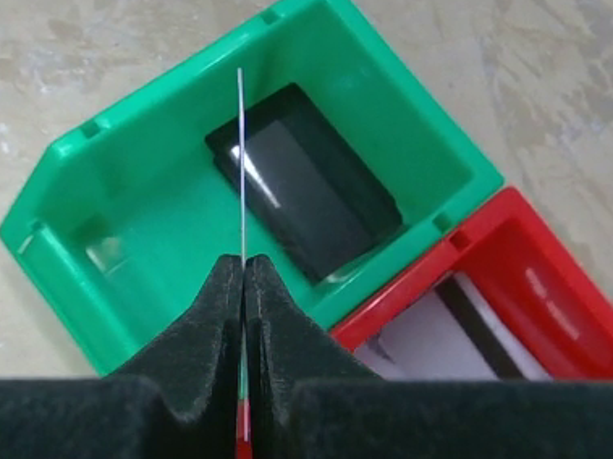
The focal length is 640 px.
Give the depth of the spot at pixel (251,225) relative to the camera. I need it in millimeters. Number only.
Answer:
321
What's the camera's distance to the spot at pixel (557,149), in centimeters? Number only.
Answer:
36.7
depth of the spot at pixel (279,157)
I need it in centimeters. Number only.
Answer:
32.5
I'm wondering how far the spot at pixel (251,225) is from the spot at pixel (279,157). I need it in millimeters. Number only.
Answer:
38
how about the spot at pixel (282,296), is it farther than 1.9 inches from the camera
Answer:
Yes
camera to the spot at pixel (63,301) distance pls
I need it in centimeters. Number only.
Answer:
26.2
